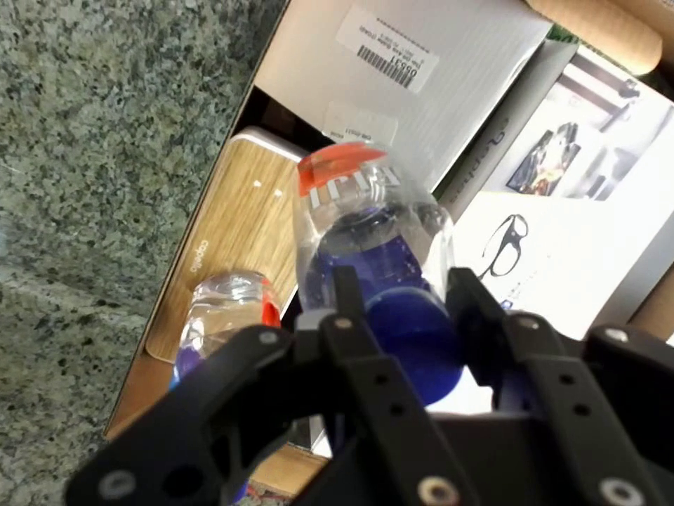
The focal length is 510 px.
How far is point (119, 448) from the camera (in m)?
0.09
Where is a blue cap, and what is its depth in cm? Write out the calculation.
Position in the image: (413, 341)
Endpoints: (389, 289), (451, 390)
Size in pixels = sqrt((451 - 389)^2 + (390 - 289)^2) = 119 px
Actual size ≈ 3.4 cm
Depth = focal length * actual size / size in pixels = 510 * 3.4 / 119 = 14.6 cm
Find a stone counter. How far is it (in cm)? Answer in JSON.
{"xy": [2, 127], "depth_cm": 51.0}
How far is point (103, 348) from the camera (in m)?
0.49
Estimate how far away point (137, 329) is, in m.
0.48
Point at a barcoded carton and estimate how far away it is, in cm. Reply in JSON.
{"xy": [410, 91], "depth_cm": 33.1}
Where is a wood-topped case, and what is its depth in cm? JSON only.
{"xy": [233, 197], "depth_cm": 38.1}
